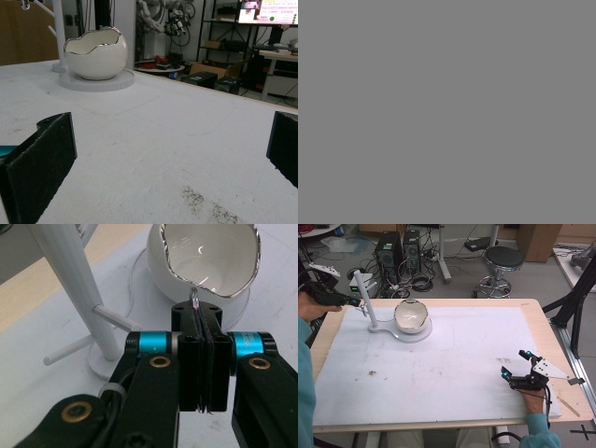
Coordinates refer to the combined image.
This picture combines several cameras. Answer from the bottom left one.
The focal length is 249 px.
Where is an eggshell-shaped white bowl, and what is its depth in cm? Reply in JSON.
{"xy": [210, 248], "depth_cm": 33.7}
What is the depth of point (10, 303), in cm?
34.1
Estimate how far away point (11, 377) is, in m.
0.278
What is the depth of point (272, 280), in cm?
37.2
